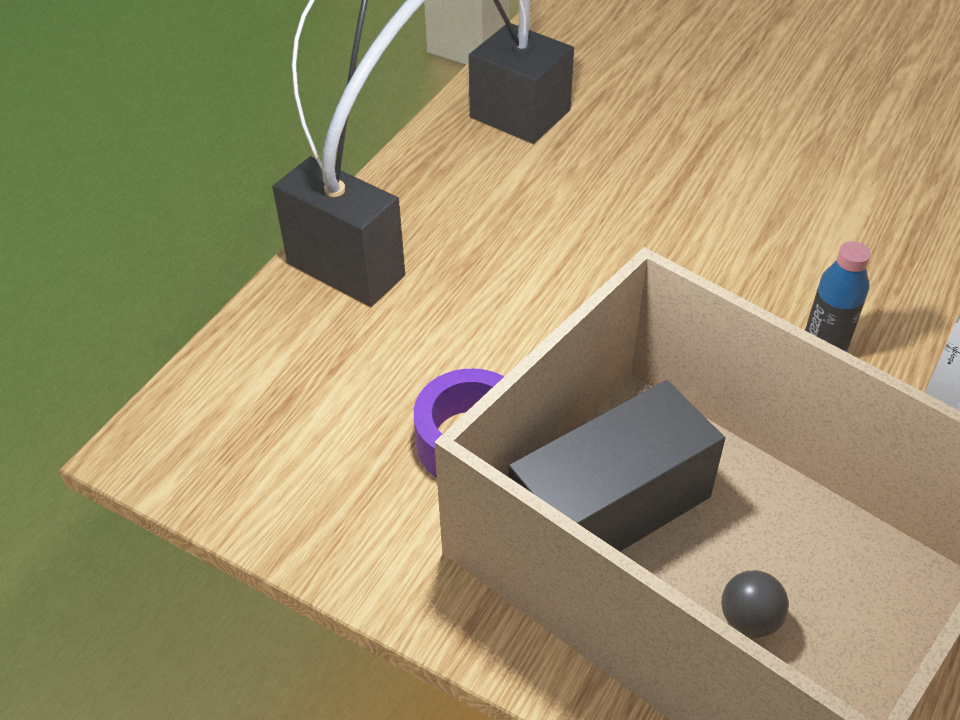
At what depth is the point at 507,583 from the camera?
980 mm

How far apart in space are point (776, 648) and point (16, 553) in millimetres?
1283

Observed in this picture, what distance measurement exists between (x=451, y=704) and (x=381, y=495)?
0.637 m

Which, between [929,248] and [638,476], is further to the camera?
[929,248]

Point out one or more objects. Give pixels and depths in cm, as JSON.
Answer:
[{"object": "ball", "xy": [755, 603], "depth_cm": 93.7}]

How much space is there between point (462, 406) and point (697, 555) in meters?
0.278

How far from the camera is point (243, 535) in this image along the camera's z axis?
105.2 cm

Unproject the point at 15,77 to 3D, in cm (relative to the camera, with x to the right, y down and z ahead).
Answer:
(-109.9, -66.8, 264.4)

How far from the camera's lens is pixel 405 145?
4.725 feet

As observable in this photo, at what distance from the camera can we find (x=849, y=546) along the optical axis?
3.389 feet

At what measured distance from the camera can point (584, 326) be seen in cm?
101.1

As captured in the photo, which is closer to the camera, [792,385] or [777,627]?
[777,627]

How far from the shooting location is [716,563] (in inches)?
40.26

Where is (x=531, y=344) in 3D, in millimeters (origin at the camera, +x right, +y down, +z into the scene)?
(56, -17, 1208)

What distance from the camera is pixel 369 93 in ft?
8.484

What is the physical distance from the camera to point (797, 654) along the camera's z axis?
0.962 m

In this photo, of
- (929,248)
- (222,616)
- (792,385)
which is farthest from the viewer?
(222,616)

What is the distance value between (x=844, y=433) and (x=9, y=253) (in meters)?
1.789
